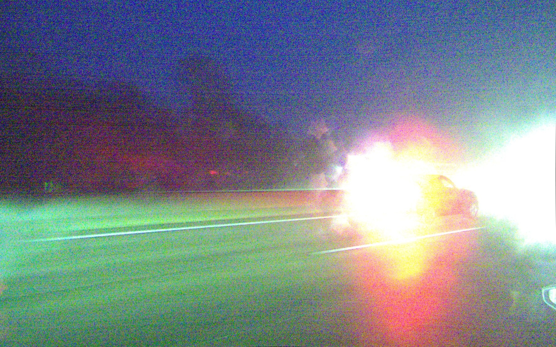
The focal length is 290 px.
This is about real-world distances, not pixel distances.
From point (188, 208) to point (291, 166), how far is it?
126 feet

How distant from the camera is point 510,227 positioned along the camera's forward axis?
28.3 feet

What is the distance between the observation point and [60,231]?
300 inches

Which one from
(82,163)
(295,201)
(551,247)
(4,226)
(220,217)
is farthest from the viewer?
(82,163)

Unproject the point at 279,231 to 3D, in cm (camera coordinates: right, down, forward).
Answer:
(-1, 143, 755)

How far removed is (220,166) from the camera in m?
40.3

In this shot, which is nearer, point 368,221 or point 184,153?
point 368,221

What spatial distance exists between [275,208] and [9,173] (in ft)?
126

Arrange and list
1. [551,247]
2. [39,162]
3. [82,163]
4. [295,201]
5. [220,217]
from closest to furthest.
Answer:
[551,247], [220,217], [295,201], [82,163], [39,162]

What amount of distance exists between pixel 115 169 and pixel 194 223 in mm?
31926

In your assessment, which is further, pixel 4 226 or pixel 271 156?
pixel 271 156

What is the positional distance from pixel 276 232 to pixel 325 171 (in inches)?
1758

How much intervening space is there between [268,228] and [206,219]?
2.60m

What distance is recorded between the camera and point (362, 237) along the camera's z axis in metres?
6.99

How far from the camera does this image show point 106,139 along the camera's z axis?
3331cm

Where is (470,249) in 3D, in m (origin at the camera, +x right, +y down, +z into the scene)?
(4.02, 1.51, 6.01)

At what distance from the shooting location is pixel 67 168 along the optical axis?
106 ft

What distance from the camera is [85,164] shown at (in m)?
32.7

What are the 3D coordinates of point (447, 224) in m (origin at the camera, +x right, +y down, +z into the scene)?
(5.39, 1.52, 9.17)

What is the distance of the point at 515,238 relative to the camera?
7191 millimetres

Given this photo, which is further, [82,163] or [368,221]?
[82,163]

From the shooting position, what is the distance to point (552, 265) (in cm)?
501

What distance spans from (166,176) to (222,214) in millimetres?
30266
